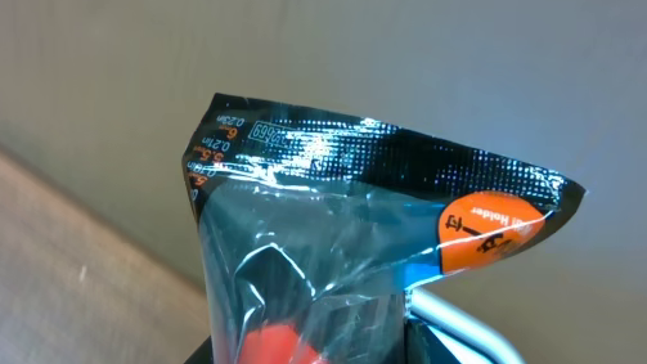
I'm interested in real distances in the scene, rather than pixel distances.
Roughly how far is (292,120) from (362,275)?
0.105 feet

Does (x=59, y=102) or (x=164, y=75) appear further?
(x=59, y=102)

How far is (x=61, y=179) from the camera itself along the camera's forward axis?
283 millimetres

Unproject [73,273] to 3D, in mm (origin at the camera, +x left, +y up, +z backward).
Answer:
(136, -50, -227)

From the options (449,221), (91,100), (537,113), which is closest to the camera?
(449,221)

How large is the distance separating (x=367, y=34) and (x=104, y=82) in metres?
0.158

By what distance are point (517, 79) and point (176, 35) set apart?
152 mm

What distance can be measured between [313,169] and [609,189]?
0.118m

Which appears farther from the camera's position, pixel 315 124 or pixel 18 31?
pixel 18 31

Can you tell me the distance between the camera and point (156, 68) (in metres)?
0.213

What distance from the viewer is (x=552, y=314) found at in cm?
16.6

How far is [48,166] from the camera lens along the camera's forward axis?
0.286 m

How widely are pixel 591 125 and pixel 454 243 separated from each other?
101 mm

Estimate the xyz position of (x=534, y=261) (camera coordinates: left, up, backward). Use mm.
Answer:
(-82, -31, -162)

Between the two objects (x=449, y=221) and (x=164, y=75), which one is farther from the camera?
(x=164, y=75)

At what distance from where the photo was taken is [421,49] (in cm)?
15.3

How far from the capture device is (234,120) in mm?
83

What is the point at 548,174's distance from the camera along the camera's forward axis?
69 mm

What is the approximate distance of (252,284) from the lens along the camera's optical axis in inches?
2.88

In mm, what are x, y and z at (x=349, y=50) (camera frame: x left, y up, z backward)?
(-10, 52, -165)

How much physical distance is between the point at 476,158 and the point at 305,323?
0.041 m

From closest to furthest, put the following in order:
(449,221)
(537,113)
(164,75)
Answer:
(449,221)
(537,113)
(164,75)

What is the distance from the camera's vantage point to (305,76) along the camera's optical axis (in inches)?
6.99
